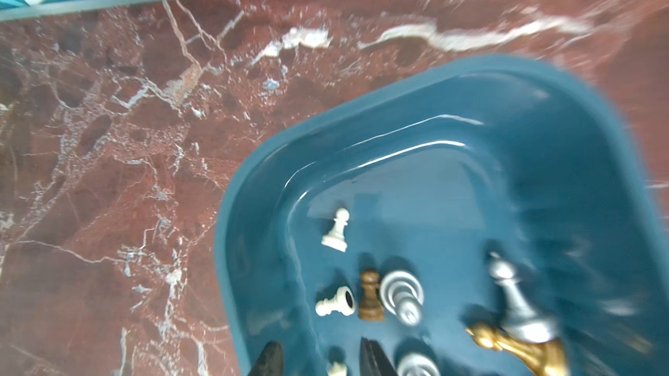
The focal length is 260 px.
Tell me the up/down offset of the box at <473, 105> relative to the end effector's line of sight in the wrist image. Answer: 7.1 centimetres up
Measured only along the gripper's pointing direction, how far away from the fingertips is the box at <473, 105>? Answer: 6.4 centimetres
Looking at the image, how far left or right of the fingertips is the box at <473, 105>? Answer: 7.1 centimetres right
